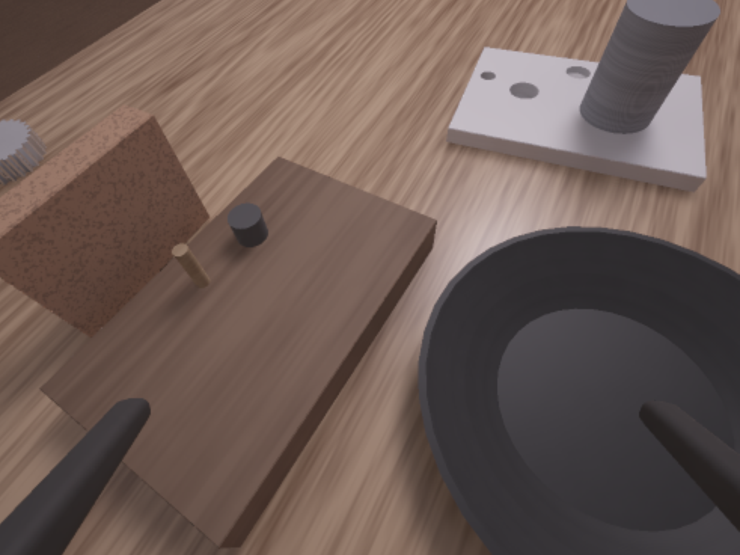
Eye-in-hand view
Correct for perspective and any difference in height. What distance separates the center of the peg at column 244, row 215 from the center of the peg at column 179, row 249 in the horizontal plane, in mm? 34
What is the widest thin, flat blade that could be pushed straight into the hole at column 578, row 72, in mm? 16
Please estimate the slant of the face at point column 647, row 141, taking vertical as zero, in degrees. 90
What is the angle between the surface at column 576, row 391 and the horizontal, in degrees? 0
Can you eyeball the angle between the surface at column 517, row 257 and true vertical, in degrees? 57
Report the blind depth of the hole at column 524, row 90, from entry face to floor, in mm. 8
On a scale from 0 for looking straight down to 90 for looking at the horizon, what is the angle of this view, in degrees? 33
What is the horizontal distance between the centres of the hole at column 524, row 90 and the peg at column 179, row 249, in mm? 241
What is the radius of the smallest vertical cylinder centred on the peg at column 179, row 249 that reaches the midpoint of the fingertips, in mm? 114
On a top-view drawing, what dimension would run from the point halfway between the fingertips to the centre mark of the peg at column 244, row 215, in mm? 122
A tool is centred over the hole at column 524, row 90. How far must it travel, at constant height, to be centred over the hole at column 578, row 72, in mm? 44
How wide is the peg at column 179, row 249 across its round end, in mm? 7
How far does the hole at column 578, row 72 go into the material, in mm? 5
